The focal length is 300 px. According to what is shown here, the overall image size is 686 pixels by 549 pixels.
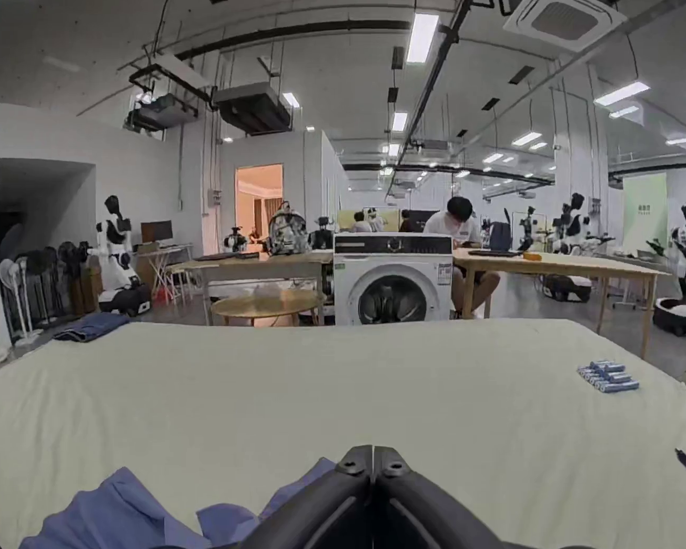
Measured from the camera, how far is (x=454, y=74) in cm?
662.8

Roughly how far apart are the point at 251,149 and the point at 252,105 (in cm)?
147.8

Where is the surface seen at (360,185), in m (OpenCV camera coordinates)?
(0.471, -2.564, 8.408)

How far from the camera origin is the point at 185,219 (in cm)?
584.8

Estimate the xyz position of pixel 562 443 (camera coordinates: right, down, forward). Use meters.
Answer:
(0.338, 0.253, 0.325)

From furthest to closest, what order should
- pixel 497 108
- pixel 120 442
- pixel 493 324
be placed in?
pixel 497 108, pixel 493 324, pixel 120 442

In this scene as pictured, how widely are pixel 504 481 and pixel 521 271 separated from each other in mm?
1381

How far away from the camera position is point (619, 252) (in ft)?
11.07

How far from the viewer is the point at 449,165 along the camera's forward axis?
807.8 centimetres

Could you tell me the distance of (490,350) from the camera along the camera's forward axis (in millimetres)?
705

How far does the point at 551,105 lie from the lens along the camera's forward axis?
17.648 feet

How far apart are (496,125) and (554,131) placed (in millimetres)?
1954

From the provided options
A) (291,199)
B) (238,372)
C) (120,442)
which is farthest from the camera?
(291,199)

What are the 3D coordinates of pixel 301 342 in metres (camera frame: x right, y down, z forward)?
(-0.121, 0.192, 0.830)

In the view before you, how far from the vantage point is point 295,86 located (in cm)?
760.4

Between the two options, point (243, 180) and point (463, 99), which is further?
point (463, 99)

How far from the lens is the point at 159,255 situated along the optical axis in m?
4.46

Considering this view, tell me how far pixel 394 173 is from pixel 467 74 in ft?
11.62

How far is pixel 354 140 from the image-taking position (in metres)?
8.58

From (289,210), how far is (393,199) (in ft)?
22.26

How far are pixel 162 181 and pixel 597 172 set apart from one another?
30.491 ft

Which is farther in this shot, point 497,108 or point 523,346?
point 497,108
